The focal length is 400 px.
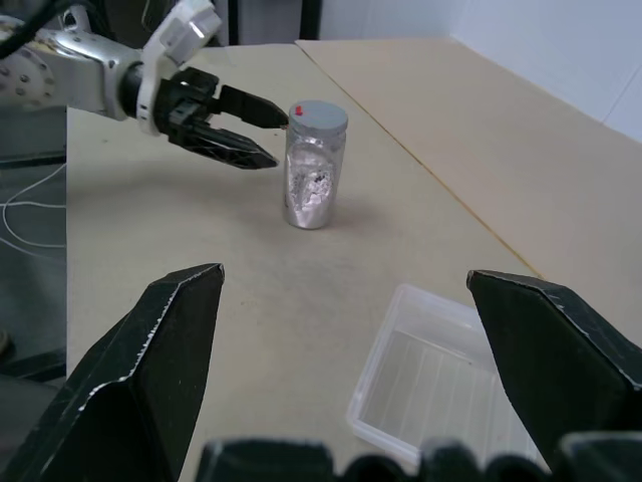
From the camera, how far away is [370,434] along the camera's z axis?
0.249 m

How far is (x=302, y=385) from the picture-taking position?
0.272 m

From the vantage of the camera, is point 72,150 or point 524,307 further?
point 72,150

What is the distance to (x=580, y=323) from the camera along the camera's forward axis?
0.218 ft

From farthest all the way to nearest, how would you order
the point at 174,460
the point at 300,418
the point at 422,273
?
the point at 422,273
the point at 300,418
the point at 174,460

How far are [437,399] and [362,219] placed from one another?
0.190m

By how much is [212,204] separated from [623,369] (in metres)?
0.371

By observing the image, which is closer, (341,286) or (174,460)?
(174,460)

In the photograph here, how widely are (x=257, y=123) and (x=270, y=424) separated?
0.279 meters

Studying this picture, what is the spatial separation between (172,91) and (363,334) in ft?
0.838

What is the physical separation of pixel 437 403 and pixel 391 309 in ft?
0.264

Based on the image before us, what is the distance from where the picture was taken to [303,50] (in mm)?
753

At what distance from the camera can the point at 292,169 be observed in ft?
1.130

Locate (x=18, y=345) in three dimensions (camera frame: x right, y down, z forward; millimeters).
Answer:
(-721, 260, 955)

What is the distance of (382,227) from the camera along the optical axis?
0.402 metres

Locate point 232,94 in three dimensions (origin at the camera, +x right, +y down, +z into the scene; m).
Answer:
(-0.080, -0.138, 0.381)

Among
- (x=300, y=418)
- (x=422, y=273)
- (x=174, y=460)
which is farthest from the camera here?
(x=422, y=273)

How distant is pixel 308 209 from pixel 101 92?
20.3 centimetres

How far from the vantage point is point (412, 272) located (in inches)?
14.24

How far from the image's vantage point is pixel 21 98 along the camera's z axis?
0.310 m

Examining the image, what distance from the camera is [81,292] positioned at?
1.006 ft

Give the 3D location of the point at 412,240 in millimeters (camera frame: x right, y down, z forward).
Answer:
(96, 1, 393)

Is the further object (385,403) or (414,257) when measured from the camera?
(414,257)
